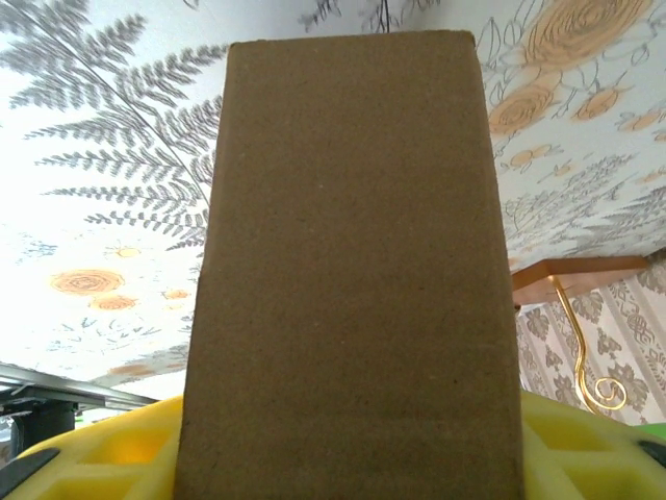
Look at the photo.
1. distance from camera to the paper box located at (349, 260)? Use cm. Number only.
7.1
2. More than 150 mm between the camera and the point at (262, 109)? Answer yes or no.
no
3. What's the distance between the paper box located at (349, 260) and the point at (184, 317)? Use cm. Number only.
27.4
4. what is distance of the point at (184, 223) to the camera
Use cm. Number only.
18.6
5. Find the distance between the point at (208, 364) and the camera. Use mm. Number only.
69
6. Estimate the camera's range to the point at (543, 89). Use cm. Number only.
15.5
